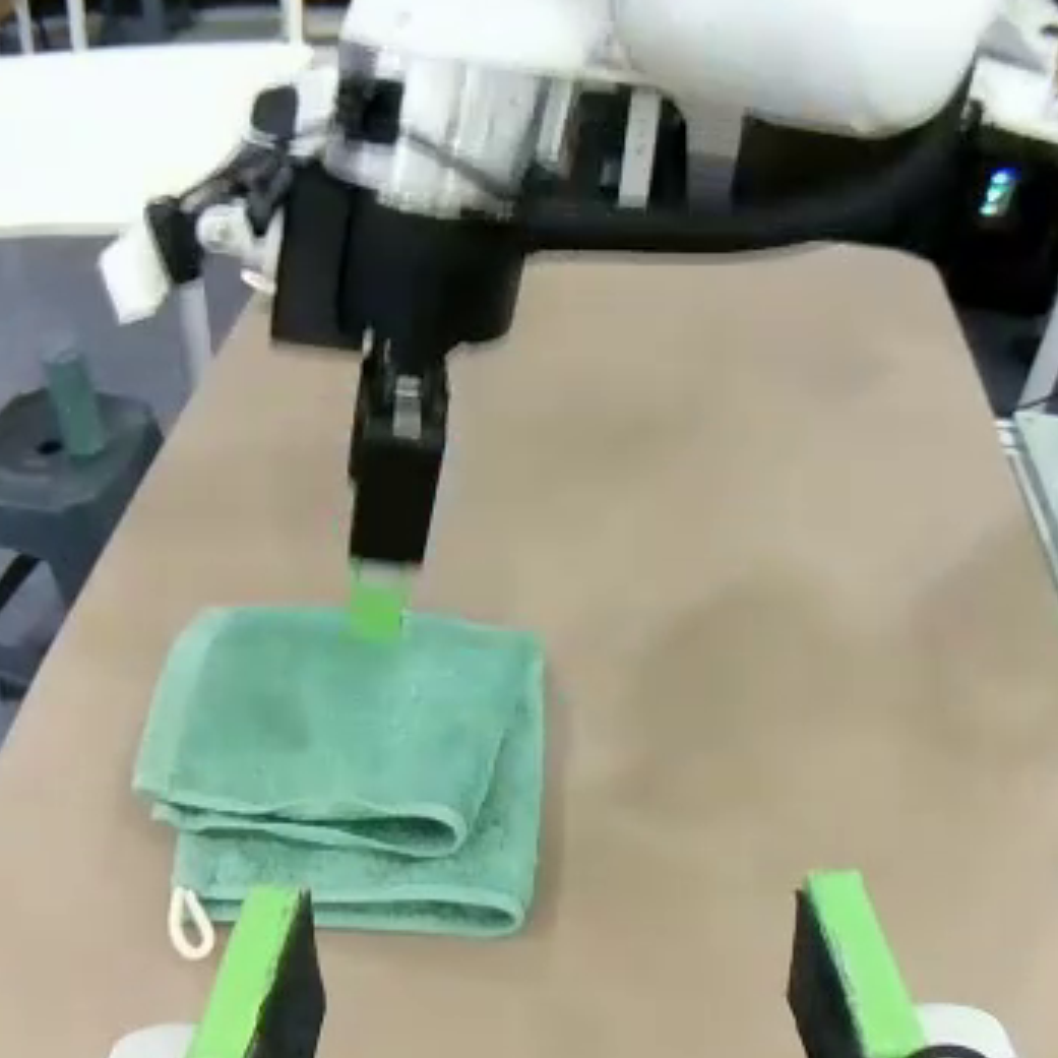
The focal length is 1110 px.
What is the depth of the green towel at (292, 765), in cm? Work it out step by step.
Real span ≈ 19.5 cm
Edges: (139, 756), (541, 780)
Span in the image = √((541 − 139)² + (780 − 756)²) = 403 px
Depth = focal length × real span ÷ span in the image = 1110 × 19.5 ÷ 403 = 53.7 cm
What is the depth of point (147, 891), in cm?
48.4
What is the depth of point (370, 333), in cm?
37.8
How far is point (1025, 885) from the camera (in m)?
0.515
